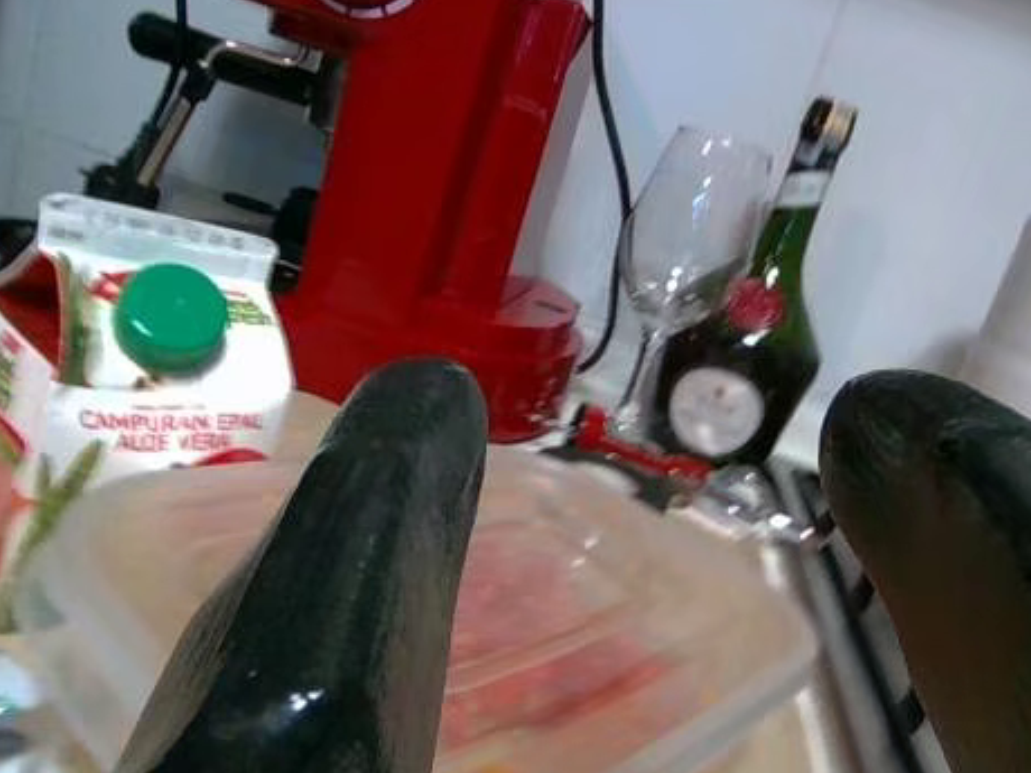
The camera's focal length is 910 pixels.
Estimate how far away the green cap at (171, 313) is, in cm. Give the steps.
True size ≈ 3.0 cm
Edges: (163, 370), (178, 266)
Size in pixels = √((178 − 163)² + (370 − 266)²) = 105 px
Distance from the camera = focal length × true size ÷ size in pixels = 910 × 3.0 ÷ 105 = 26.0 cm
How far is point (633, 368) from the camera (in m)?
0.592
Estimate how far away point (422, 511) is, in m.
0.070
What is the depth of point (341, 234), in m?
0.470
